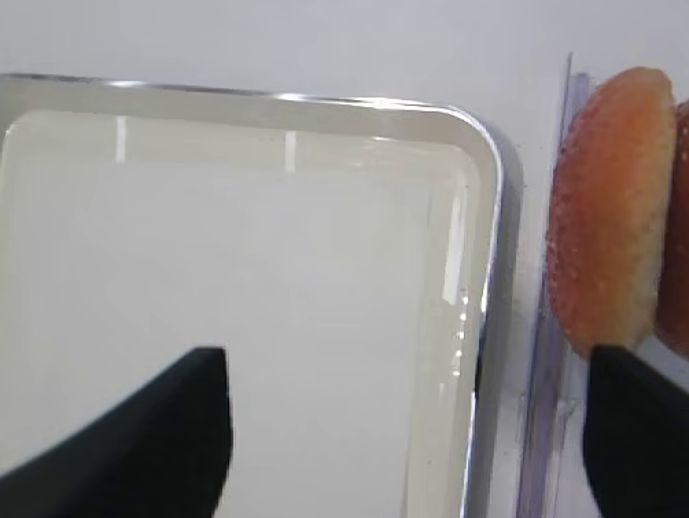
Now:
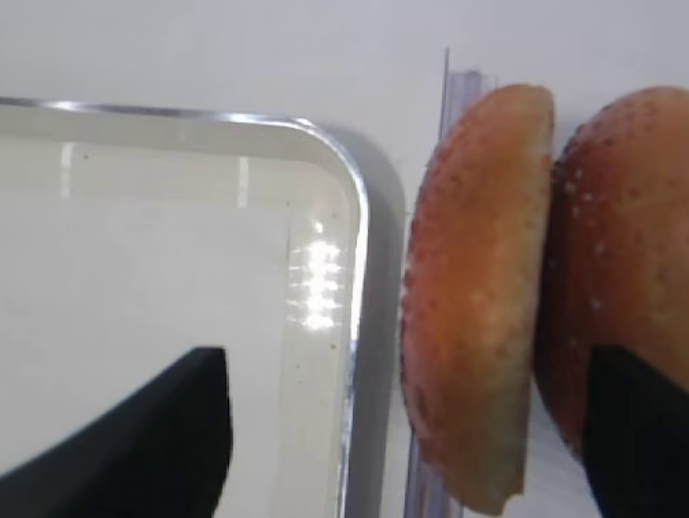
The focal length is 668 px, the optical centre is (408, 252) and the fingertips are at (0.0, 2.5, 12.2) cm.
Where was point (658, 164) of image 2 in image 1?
out of view
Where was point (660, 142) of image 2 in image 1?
out of view
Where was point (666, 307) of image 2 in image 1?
out of view
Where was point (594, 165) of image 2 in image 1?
out of view
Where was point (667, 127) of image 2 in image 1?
out of view
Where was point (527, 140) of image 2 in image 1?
[657, 97]
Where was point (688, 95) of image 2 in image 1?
out of view
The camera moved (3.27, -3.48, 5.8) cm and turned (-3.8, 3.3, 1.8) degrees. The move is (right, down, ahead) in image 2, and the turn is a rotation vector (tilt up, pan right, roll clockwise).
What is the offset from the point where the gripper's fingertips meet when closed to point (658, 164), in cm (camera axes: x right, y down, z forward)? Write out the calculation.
In image 1: out of view, so can't triangulate
Estimated depth ≈ 12.9 cm
Right of the camera = (x − centre x) × depth ÷ focal length = (658 − 408) × 12.9 ÷ 668 = 4.8 cm
Down from the camera = (y − centre y) × depth ÷ focal length = (164 − 252) × 12.9 ÷ 668 = -1.7 cm
From the fingertips = (right, down, depth) − fingertips = (4.8, -1.7, 12.9) − (0.0, 2.5, 12.2) = (4.8, -4.2, 0.7) cm
Between the fingers? no
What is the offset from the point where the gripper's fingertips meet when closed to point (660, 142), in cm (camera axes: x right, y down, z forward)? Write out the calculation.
In image 1: out of view, so can't triangulate
Estimated depth ≈ 13.2 cm
Right of the camera = (x − centre x) × depth ÷ focal length = (660 − 408) × 13.2 ÷ 668 = 5.0 cm
Down from the camera = (y − centre y) × depth ÷ focal length = (142 − 252) × 13.2 ÷ 668 = -2.2 cm
From the fingertips = (right, down, depth) − fingertips = (5.0, -2.2, 13.2) − (0.0, 2.5, 12.2) = (5.0, -4.7, 1.0) cm
Between the fingers? no
